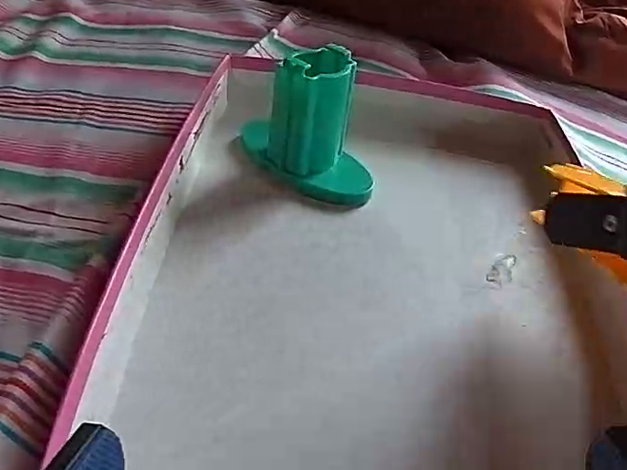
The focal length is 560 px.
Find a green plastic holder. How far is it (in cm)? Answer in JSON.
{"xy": [299, 147], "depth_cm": 24.5}
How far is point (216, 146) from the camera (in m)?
0.271
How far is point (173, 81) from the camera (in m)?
0.318
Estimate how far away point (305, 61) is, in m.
0.240
